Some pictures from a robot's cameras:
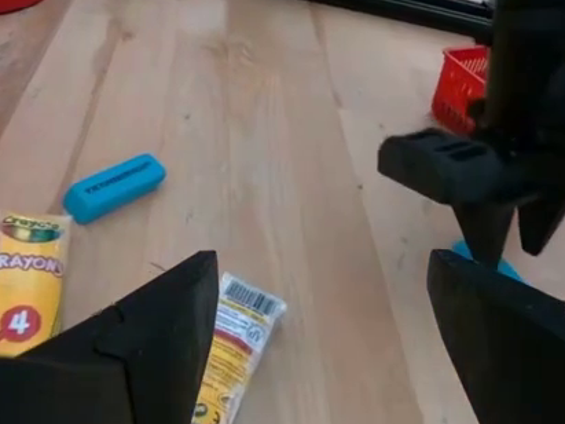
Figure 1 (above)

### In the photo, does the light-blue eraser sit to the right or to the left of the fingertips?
left

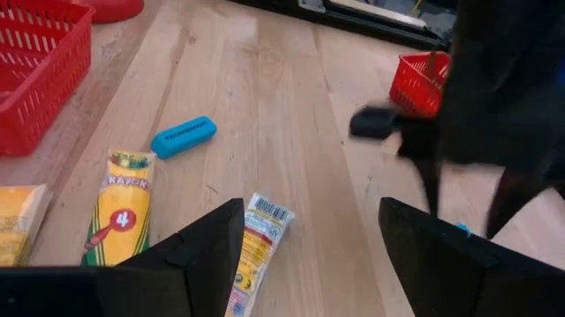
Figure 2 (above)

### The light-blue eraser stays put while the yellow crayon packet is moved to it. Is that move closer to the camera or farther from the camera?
farther

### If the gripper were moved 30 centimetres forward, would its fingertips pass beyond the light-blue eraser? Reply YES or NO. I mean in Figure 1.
YES

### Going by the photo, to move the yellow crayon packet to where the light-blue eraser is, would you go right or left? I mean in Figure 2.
right

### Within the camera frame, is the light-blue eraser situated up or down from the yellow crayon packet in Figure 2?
up

